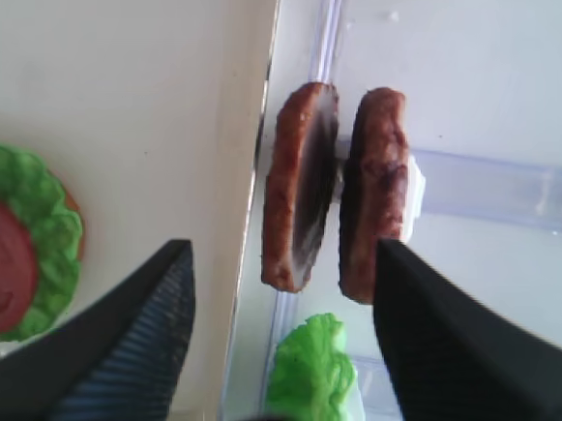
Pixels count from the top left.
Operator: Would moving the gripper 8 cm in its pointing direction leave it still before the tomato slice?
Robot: yes
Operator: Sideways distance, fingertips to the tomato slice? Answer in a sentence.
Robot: I'd say 14.1 cm to the left.
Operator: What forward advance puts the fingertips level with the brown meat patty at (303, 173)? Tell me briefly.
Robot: Around 5.7 cm forward.
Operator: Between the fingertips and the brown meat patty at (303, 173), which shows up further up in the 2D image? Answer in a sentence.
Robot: The brown meat patty at (303, 173) is further up in the 2D image.
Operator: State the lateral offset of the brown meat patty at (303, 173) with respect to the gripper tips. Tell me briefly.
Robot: Close to 0.7 cm to the right.
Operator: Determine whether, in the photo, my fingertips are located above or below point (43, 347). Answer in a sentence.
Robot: In the photo, the fingertips are above point (43, 347).
